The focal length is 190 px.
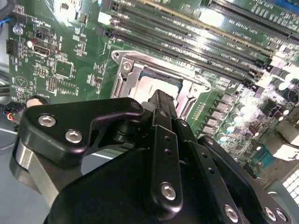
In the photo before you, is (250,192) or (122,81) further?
(122,81)

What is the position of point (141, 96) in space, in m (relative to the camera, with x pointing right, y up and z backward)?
(-0.007, 0.014, -0.186)

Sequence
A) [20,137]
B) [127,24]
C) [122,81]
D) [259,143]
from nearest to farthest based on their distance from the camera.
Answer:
[20,137]
[127,24]
[122,81]
[259,143]

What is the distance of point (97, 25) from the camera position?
0.16m

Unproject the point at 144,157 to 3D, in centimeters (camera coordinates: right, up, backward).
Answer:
(-0.2, -2.1, -8.3)

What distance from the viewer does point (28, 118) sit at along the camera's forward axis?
6.7 centimetres

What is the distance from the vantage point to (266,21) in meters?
0.15

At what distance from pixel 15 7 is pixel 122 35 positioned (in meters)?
0.09

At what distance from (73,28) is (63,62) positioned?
34mm

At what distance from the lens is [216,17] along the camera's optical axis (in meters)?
0.16

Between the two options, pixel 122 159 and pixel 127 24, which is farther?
pixel 127 24

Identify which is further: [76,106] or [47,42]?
[47,42]

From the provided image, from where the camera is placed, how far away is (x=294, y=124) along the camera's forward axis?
0.19 m

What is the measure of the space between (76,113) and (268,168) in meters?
0.24

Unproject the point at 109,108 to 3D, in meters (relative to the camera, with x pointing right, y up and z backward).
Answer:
(-0.021, 0.001, -0.096)

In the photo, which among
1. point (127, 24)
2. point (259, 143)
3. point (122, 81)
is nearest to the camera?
point (127, 24)

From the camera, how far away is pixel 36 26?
0.16 m

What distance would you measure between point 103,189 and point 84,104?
0.143 ft

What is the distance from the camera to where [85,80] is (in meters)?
0.19

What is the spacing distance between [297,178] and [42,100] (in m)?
0.28

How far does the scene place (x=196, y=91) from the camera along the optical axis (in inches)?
7.35

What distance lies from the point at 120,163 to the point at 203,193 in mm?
36

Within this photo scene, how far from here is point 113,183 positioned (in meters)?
0.07
